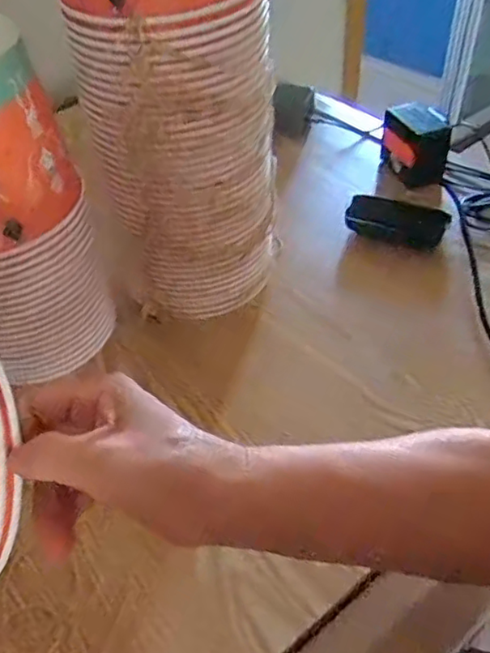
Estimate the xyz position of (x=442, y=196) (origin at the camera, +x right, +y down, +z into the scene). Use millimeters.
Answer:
(230, -152, 735)

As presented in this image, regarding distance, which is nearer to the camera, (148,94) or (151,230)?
(148,94)

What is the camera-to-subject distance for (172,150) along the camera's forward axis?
19.06 inches

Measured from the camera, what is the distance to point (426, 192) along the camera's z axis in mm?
742

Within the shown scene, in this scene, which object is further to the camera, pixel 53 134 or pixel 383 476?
pixel 53 134

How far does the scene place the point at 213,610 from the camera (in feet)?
1.38

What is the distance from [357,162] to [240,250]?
1.044 feet

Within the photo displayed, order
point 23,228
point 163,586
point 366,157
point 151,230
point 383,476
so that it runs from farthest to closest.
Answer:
point 366,157, point 151,230, point 23,228, point 163,586, point 383,476

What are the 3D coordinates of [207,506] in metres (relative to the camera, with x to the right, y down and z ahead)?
(-0.018, 0.087, 0.297)

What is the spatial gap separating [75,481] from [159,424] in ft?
0.15

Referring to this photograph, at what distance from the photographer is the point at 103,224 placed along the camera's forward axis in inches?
21.30

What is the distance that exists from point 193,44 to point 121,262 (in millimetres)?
211

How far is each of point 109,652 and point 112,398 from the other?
0.710ft

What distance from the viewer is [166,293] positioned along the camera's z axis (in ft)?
1.94

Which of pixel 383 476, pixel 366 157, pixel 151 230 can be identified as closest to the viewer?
pixel 383 476

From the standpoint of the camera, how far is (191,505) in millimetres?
293

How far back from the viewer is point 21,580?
42.7cm

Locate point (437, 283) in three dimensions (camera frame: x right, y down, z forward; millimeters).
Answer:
(199, -44, 651)

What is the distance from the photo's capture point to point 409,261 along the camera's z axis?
2.212 ft

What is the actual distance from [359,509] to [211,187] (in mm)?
299

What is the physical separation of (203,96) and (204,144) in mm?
40

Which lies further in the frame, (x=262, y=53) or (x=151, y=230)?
(x=151, y=230)

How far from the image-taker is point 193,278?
0.59 meters
